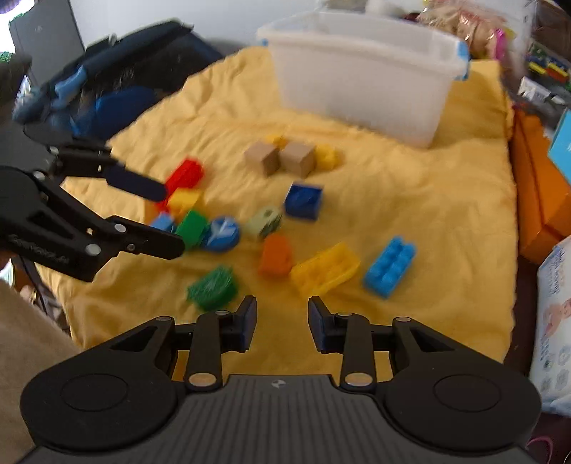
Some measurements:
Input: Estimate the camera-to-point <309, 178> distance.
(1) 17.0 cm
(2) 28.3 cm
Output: (2) 28.3 cm
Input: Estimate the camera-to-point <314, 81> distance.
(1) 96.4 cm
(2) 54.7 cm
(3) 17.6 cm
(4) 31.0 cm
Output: (4) 31.0 cm
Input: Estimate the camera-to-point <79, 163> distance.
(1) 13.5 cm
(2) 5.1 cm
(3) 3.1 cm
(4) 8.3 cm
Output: (1) 13.5 cm
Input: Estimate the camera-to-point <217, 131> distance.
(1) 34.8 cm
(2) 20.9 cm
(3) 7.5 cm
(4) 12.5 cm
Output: (1) 34.8 cm
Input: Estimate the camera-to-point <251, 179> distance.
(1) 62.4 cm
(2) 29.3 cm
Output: (2) 29.3 cm
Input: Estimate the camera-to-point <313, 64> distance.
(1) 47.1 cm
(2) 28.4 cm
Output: (2) 28.4 cm
